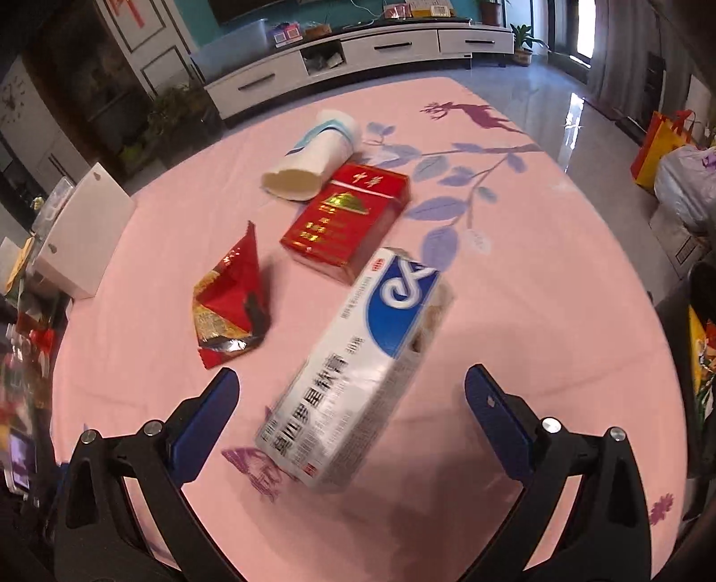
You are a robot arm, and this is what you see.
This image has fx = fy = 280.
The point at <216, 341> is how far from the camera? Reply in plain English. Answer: Depth: 16.1 centimetres.
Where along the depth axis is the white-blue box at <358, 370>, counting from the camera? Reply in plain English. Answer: It's 12.8 centimetres away.
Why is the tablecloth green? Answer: It isn't green; it's pink.
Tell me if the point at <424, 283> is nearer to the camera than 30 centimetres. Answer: Yes
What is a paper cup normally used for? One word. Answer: Drinking
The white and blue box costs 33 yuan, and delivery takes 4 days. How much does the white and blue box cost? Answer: 33 yuan
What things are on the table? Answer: A white and blue box, a red box, a red wrapper, a paper cup and a white box are on the table.
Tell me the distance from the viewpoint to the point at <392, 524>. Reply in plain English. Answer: Maybe 10.3 centimetres.
